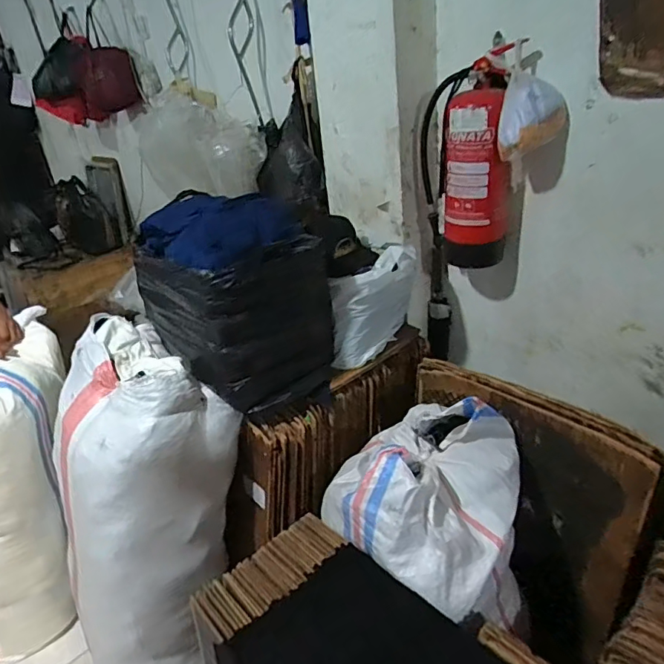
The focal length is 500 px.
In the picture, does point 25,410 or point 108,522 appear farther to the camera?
point 25,410

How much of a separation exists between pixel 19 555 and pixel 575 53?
6.638 feet

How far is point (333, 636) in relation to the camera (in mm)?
954

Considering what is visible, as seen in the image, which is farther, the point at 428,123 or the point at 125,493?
the point at 428,123

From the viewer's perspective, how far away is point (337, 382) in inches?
53.87

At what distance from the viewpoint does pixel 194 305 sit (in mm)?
1165

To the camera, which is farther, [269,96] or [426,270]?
[269,96]

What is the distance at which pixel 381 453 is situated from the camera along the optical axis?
41.70 inches

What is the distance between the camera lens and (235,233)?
3.833ft

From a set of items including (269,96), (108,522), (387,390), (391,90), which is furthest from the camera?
(269,96)

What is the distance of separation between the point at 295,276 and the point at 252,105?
97.2 centimetres

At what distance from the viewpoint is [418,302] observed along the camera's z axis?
1625 millimetres

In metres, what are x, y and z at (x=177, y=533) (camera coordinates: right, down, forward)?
(-0.361, 0.472, 1.164)

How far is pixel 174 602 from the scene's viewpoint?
4.041 feet

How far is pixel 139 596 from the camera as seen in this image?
3.796 feet

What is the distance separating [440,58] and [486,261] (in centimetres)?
59.0

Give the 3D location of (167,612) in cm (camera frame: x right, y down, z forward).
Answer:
(-40.5, 69.1, 122.4)

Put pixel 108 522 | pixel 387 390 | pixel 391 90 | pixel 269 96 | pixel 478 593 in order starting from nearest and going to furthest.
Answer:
1. pixel 478 593
2. pixel 108 522
3. pixel 391 90
4. pixel 387 390
5. pixel 269 96

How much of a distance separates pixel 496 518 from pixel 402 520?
239 millimetres

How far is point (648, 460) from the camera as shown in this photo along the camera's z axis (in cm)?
102.6

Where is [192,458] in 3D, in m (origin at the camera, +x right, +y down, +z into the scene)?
(-0.325, 0.295, 1.159)

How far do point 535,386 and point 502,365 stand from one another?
0.120m

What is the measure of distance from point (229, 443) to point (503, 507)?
0.667 meters
